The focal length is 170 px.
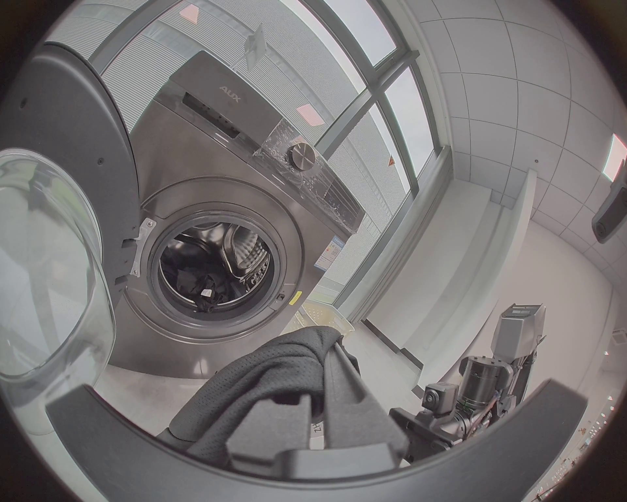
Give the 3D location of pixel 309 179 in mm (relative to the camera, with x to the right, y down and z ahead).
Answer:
(-10, -160, 364)

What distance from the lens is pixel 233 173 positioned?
0.28 metres

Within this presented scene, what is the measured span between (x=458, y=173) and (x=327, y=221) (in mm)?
3124

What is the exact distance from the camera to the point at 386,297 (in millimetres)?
2426

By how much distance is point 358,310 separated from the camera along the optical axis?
7.000ft

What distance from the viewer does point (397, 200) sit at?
2.04 metres

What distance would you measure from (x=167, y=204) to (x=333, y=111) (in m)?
1.36

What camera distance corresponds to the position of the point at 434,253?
86.96 inches

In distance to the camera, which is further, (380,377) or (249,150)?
(380,377)

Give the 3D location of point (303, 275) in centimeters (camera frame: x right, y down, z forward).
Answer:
(-3.1, 7.4, 50.0)

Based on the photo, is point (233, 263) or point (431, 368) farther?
point (431, 368)

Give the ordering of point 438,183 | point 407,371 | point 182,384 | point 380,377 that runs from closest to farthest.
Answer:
point 182,384, point 380,377, point 407,371, point 438,183

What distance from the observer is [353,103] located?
3.515 ft

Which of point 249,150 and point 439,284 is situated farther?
point 439,284

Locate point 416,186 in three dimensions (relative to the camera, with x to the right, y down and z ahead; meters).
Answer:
(1.410, -0.874, 2.023)

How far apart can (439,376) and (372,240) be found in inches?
68.38

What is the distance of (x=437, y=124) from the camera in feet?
5.42

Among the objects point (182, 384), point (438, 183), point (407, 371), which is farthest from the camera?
point (438, 183)

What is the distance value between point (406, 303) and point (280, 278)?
94.62 inches

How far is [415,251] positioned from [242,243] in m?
2.53

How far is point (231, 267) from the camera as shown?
683mm

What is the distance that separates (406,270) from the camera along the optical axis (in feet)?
7.79

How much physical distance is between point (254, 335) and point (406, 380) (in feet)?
6.16
